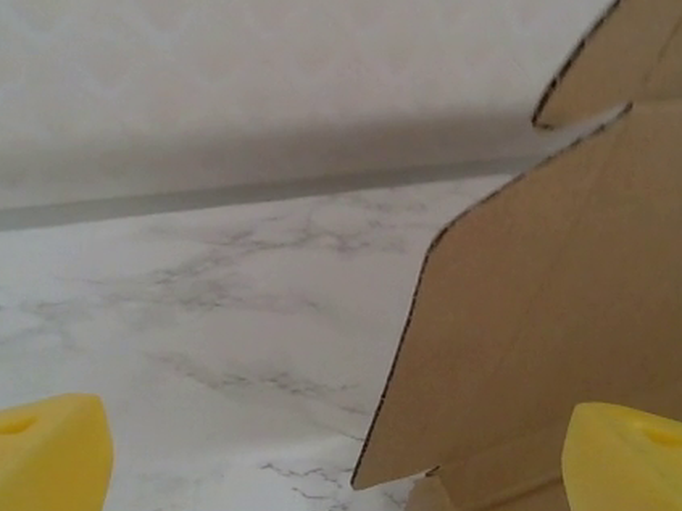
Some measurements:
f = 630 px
How much more remote from the camera is the spot at column 168, row 369 than the spot at column 376, row 463 in inches?
Answer:
The gap is 4.6 inches.
Give an estimate of the distance between the spot at column 168, row 369 and the spot at column 495, row 352. (in inches)
Answer:
About 7.4 inches apart.
Given the spot at column 347, row 211 and the spot at column 513, row 381, return the one farther from the camera.
Answer:
The spot at column 347, row 211 is further.
